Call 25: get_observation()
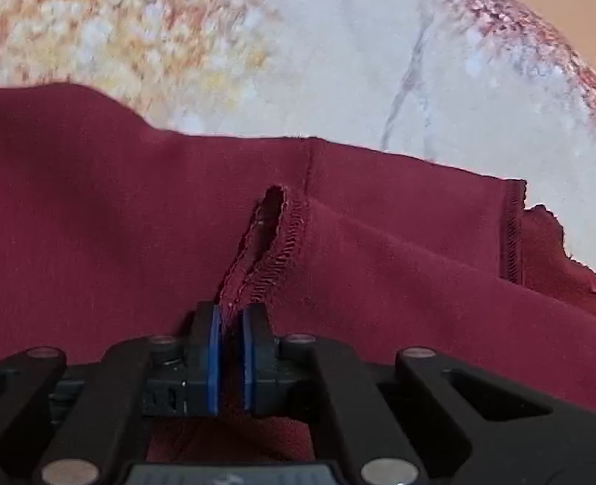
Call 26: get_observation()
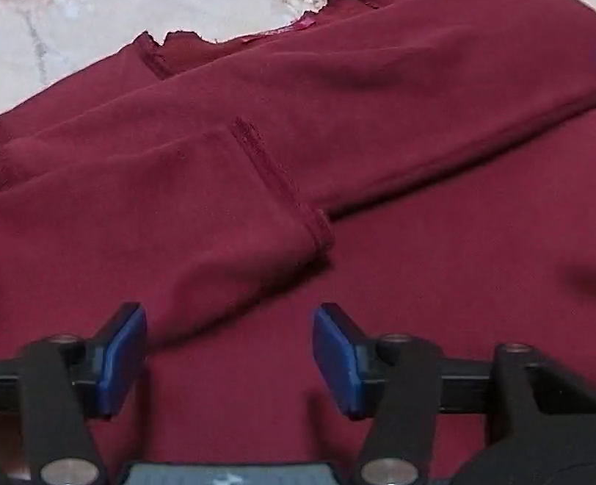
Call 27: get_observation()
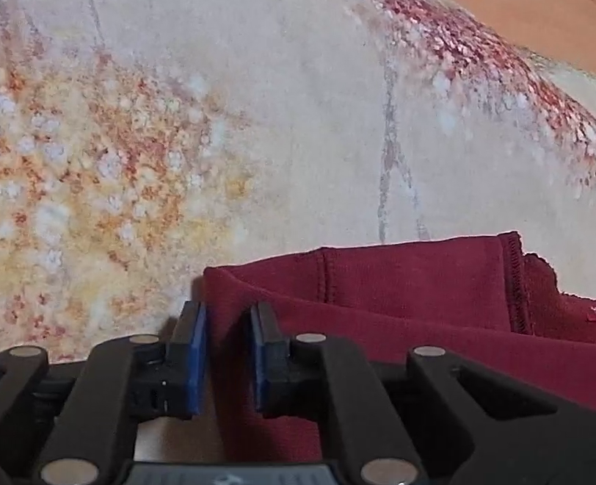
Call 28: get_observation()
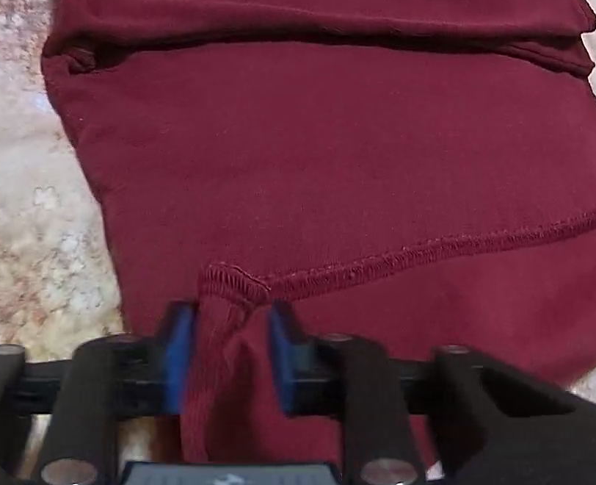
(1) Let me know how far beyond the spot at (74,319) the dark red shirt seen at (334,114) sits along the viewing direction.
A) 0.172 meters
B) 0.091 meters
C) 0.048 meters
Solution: B
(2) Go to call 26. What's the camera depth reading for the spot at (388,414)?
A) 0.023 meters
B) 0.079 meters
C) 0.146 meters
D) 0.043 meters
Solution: B
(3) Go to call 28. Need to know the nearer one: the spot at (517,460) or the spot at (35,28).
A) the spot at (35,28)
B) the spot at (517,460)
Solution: B
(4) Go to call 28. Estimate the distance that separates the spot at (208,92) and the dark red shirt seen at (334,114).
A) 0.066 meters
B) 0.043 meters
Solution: A
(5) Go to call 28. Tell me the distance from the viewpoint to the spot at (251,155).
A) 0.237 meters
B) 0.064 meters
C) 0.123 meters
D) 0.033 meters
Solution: A
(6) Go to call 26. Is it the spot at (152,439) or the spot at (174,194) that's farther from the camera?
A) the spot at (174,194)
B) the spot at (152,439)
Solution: A
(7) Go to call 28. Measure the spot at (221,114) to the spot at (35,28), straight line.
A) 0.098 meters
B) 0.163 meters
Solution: A
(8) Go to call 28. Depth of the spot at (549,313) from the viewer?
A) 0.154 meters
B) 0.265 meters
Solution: B
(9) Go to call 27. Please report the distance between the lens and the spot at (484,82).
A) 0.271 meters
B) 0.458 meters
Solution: A
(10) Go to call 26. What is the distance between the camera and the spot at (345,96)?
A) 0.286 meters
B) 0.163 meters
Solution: A
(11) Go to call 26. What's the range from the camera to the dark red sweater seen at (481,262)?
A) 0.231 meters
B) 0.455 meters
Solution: A
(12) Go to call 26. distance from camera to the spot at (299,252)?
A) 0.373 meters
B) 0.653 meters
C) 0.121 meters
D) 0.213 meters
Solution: D
